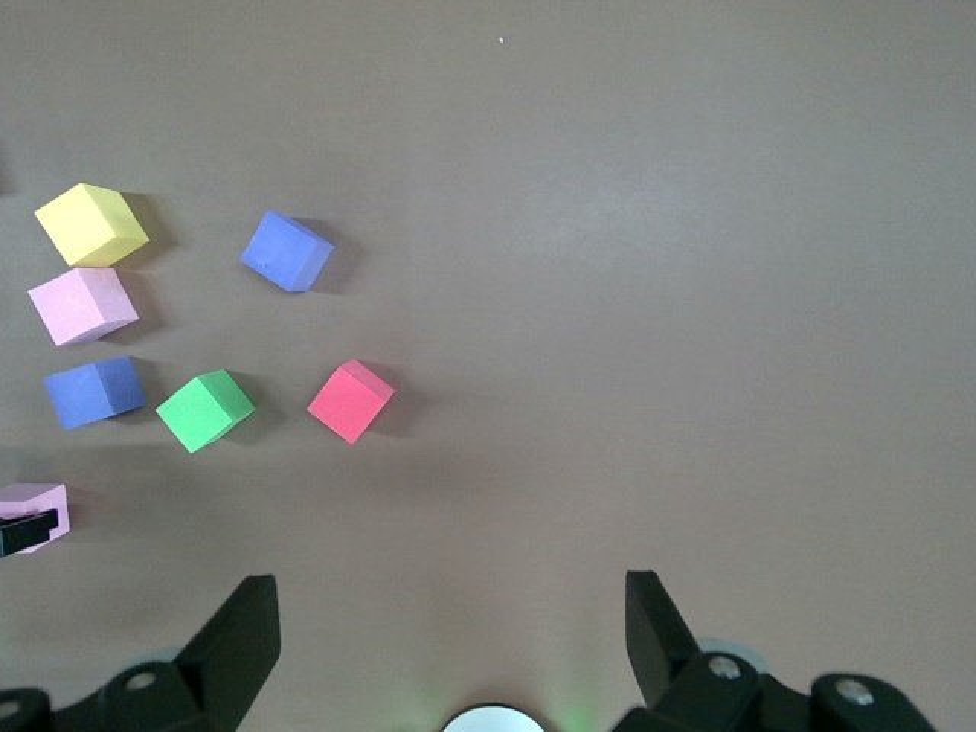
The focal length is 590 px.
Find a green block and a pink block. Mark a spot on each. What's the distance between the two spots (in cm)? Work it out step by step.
Green block: at (211, 404), depth ≈ 61.8 cm
Pink block: at (83, 304), depth ≈ 60.8 cm
Gap across the image ≈ 16.7 cm
Depth gap = 61.8 − 60.8 = 1.0 cm
Straight-line distance = √(gap across the image² + depth gap²) = √(16.7² + 1.0²) = 16.7 cm
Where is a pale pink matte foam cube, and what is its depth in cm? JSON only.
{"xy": [22, 499], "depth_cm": 64.1}
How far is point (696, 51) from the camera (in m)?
0.612
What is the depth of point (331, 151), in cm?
63.8
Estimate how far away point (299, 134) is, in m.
0.636
